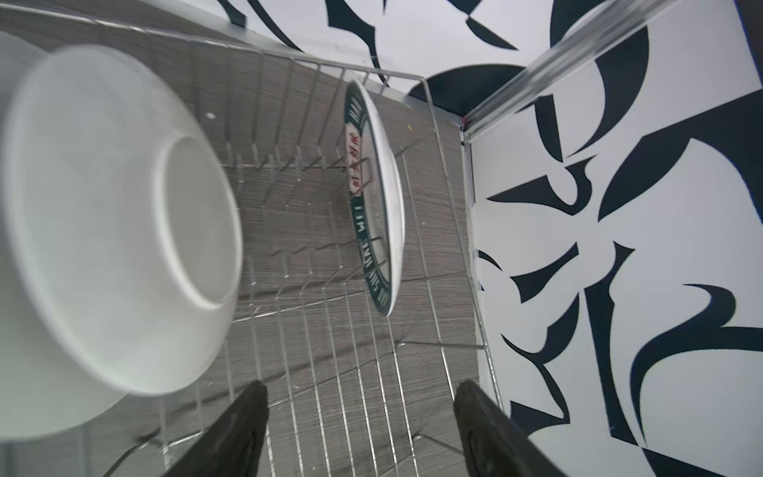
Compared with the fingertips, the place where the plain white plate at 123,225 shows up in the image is higher.
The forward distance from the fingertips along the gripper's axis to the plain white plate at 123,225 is 0.050 m.
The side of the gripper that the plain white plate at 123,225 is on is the left.
